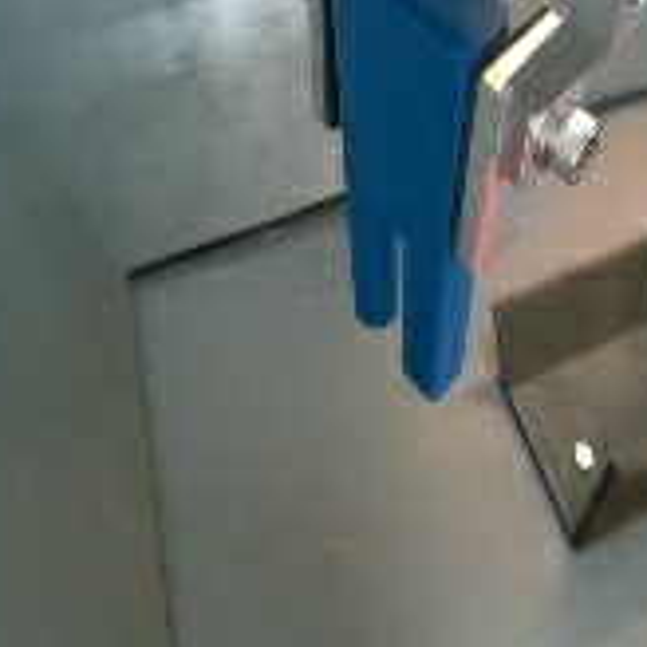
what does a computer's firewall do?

it filters network traffic to block connections that aren't allowed.

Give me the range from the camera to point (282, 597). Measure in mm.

around 324mm

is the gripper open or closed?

nearly closed, just a narrow gap

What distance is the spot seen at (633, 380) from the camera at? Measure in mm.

around 356mm

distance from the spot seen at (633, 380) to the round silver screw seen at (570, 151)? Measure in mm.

around 294mm

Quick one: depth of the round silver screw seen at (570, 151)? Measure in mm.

around 103mm

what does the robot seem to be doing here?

maybe moving near an angled bracket, hard to tell

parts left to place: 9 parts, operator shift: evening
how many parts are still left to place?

there are 9 parts left to place.

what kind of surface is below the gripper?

a plain, smooth grey surface

